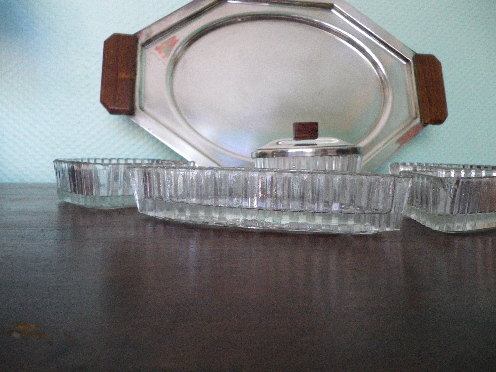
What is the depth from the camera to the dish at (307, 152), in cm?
41.3
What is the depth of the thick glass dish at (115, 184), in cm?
39.9
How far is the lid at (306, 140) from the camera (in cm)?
40.8
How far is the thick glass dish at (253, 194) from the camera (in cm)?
30.9
